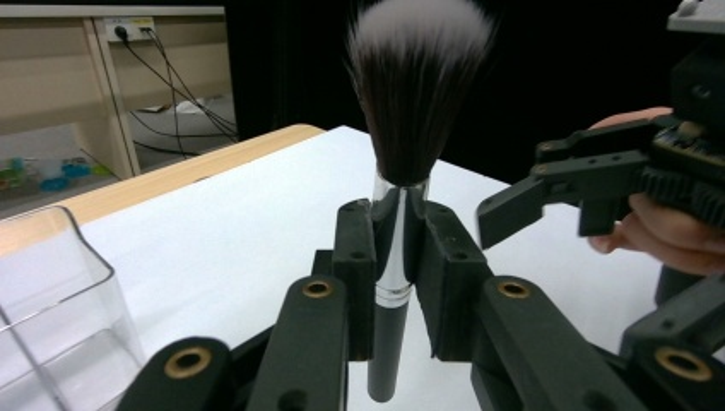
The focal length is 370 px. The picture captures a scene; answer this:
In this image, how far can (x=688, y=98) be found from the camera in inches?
6.64

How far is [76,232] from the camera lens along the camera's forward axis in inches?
7.99

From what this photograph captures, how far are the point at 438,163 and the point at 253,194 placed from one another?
0.830 ft

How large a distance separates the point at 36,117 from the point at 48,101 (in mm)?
69

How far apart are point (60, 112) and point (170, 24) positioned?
52.2 cm

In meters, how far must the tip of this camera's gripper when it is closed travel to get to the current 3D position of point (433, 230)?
0.026

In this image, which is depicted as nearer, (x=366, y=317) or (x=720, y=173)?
(x=366, y=317)

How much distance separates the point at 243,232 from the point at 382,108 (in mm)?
318

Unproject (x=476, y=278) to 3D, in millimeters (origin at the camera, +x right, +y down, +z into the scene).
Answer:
(23, 15, 76)

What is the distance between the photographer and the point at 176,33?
1.499m

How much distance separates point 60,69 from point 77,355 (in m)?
1.546

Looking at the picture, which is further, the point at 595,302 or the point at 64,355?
the point at 595,302

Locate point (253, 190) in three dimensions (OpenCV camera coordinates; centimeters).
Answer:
(-12.6, -1.8, 43.1)

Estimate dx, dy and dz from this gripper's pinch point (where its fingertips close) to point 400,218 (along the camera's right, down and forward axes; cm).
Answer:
(0.0, -0.4, -2.1)

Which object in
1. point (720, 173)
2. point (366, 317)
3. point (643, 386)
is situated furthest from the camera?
point (720, 173)

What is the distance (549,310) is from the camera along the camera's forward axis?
0.211ft

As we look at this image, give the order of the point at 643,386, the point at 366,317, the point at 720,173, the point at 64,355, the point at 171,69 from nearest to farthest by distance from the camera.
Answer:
the point at 643,386 → the point at 366,317 → the point at 720,173 → the point at 64,355 → the point at 171,69

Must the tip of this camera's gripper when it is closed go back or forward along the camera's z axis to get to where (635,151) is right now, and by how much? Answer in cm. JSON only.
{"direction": "forward", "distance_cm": 6.5}

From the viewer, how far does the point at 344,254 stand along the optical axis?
79 mm

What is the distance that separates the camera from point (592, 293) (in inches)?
12.75

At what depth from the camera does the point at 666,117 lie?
18.9 centimetres

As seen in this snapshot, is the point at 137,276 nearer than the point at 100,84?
Yes

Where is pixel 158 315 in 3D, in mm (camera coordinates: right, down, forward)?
(-151, 81, 273)

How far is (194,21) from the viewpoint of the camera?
5.003 feet

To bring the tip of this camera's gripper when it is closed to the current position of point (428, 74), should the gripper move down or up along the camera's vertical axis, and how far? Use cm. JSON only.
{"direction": "up", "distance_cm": 3.4}

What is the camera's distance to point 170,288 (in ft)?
0.974

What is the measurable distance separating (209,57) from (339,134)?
135.4cm
